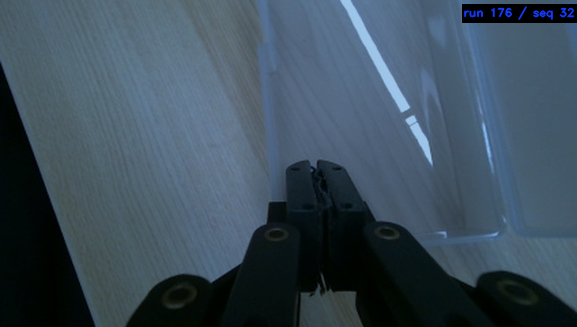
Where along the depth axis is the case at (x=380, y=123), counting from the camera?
Approx. 11.7 cm.
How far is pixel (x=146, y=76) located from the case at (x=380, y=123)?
Approx. 9.9 cm.
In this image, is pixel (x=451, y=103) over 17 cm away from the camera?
No.
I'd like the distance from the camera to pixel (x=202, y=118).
Approx. 12.0 cm.
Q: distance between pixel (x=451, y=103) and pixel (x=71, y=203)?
Approx. 15.7 cm.
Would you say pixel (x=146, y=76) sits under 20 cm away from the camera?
Yes.
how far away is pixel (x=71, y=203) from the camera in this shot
Approx. 11.7 cm.
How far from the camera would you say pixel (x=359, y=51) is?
Approx. 12.2 cm.
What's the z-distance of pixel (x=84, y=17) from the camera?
Approx. 13.0 cm.
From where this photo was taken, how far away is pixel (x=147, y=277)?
Approx. 11.2 cm.
